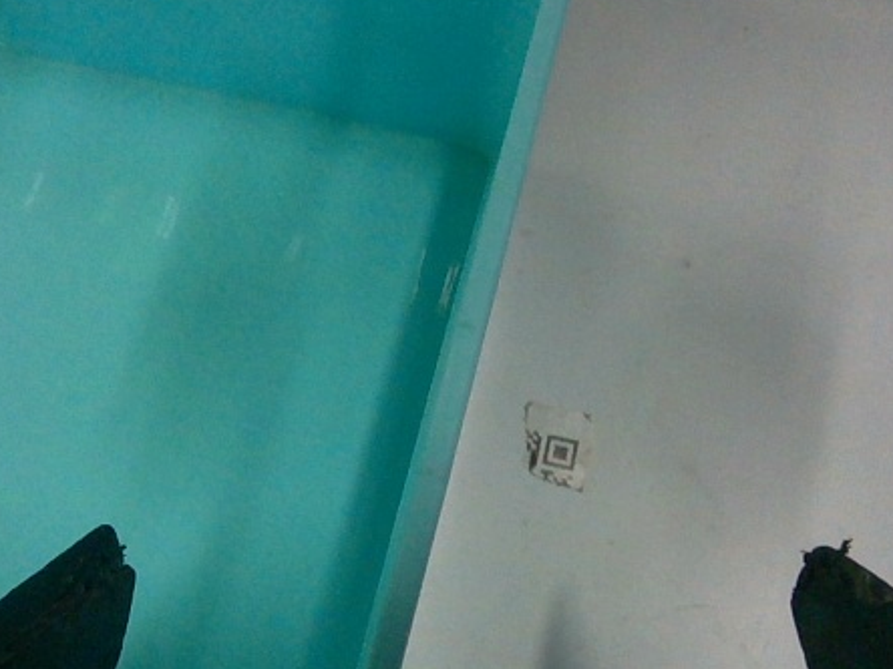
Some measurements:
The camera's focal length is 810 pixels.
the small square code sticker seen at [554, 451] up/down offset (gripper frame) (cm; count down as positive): 4
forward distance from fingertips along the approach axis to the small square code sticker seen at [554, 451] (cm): 8
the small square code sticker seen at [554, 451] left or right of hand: right
